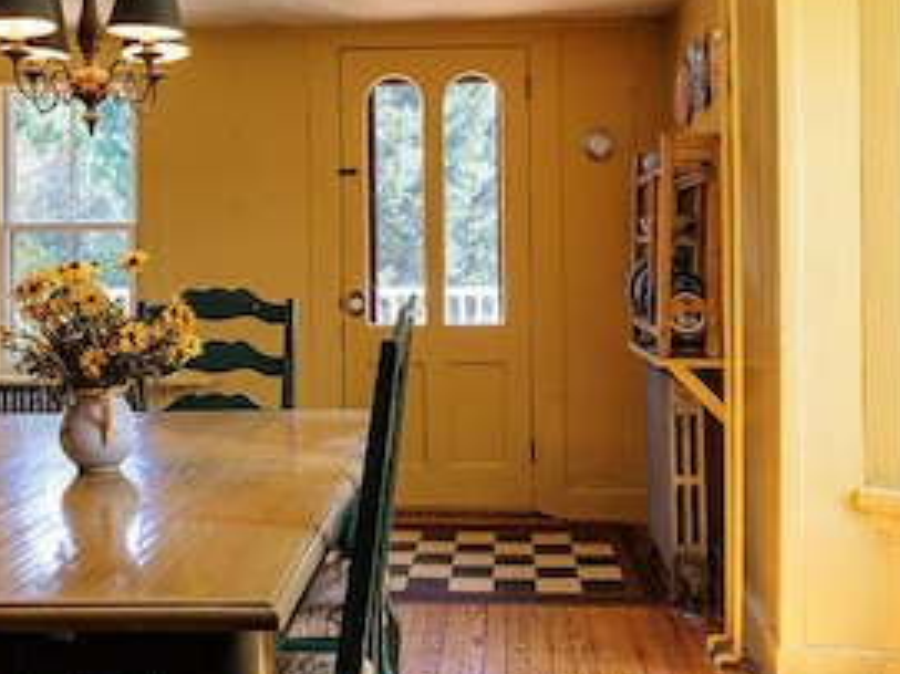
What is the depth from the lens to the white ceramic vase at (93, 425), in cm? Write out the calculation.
Edge pixels: (98, 388), (98, 472)
True span across the view ~ 16.1 cm
Span in pixels = 472 - 388 = 84 px
Focal length ~ 1100 px
Depth = focal length * true span / span in pixels = 1100 * 16.1 / 84 = 210.8 cm
